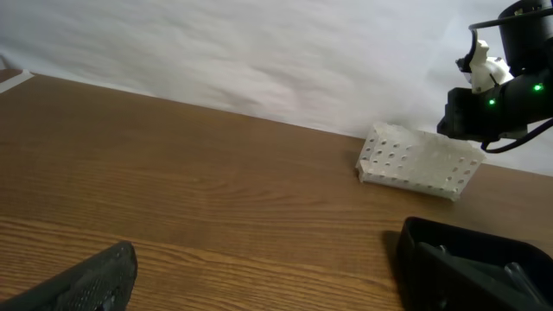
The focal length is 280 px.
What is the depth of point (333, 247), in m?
0.342
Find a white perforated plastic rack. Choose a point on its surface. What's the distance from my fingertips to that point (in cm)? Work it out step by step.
Where the fingertips would meet: at (271, 259), depth ≈ 9.6 cm
White perforated plastic rack: at (413, 160), depth ≈ 46.0 cm
Ahead = object depth - fingertip depth = 46.0 - 9.6 = 36.4 cm
Right of the fingertips ≈ 23.6 cm
Down from the fingertips ≈ -2.9 cm
Total distance = √(ahead² + right² + down²) = √(36.4² + 23.6² + (-2.9)²) = 43.5 cm
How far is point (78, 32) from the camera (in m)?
0.567
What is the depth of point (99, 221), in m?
0.309
